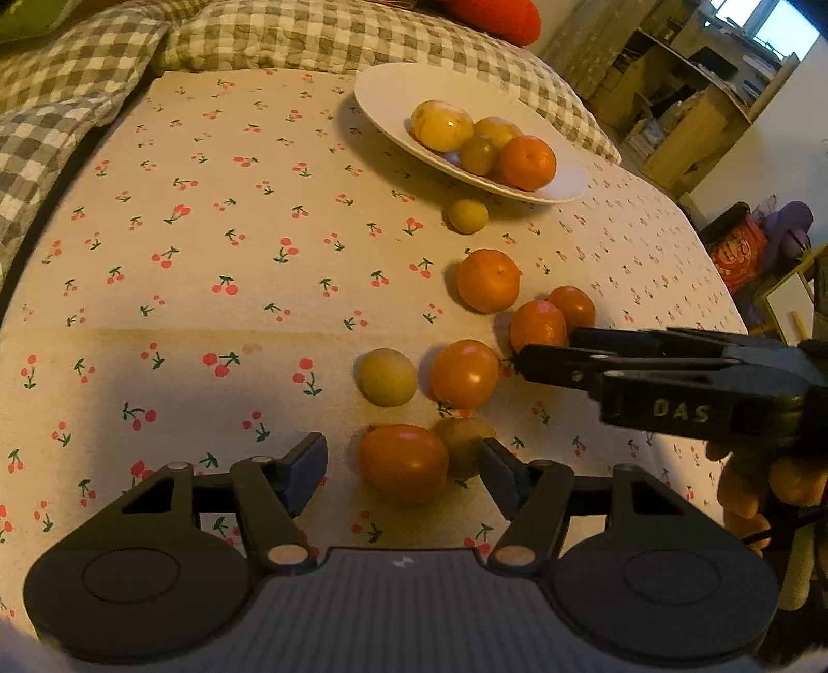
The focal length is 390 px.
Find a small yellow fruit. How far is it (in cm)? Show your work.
Location: (467, 216)
Edge pixels: (460, 199), (475, 233)
Apparent size = sqrt((475 - 460)**2 + (233 - 199)**2) = 37 px
Physical size ~ 2.5 cm
Distance from the camera = focal length * physical size / apparent size = 390 * 2.5 / 37 = 26.4 cm
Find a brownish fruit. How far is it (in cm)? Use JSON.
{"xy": [466, 451], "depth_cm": 16.4}
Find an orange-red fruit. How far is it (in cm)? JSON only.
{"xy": [402, 462], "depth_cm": 14.8}
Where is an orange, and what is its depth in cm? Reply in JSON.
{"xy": [527, 162], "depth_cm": 23.6}
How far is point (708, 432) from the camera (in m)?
0.097
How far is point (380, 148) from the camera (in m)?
0.277
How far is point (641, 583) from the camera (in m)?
0.046
